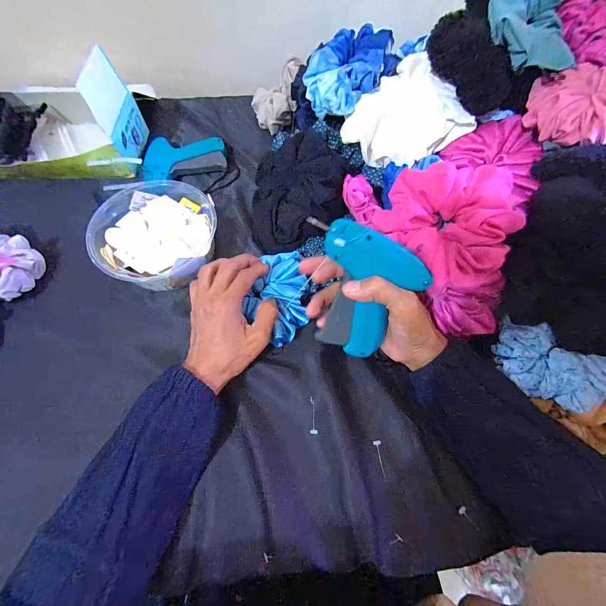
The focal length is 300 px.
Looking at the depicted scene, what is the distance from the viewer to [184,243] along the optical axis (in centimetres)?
35.6

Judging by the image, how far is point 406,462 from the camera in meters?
0.304

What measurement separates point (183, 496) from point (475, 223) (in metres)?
0.351

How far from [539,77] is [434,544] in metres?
0.461

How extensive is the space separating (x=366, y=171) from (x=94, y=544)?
46.1 cm

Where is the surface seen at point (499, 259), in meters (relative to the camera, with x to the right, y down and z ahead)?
(0.153, -0.034, 0.231)

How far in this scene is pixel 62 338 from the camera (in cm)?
38.5

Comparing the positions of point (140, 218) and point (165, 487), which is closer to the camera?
point (165, 487)

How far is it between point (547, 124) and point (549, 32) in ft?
0.282

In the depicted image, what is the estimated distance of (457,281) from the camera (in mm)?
255

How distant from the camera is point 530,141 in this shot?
1.015 ft

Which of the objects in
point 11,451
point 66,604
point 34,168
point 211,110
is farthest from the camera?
point 211,110

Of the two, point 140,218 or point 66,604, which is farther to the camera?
point 140,218

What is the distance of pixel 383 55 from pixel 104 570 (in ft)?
1.856

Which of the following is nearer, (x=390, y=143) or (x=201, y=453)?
(x=201, y=453)

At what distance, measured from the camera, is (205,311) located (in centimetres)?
30.4

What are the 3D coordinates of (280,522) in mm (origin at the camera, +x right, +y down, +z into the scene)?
(-21, 203, 274)

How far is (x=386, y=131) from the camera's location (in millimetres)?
347

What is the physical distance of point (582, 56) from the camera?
283mm

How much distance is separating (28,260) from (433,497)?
0.530m

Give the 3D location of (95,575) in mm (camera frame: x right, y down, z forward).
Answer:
(-152, 199, 217)

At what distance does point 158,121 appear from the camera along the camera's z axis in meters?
0.518

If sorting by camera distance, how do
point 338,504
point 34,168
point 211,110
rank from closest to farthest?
point 338,504 → point 34,168 → point 211,110
